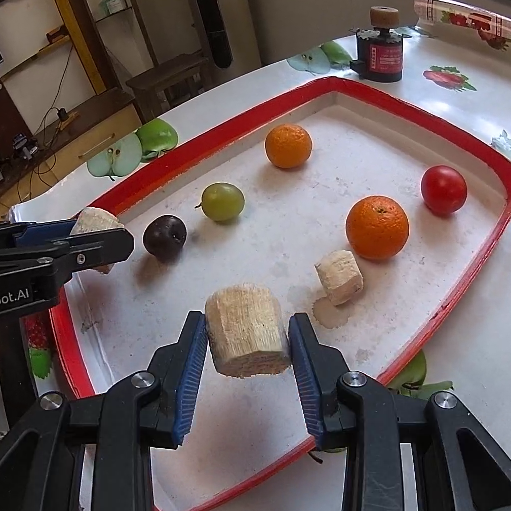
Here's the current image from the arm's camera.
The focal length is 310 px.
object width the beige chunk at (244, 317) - 2.7 cm
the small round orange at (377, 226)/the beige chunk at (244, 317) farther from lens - The small round orange
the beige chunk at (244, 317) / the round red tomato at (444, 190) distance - 14.9 cm
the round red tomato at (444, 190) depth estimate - 16.4 cm
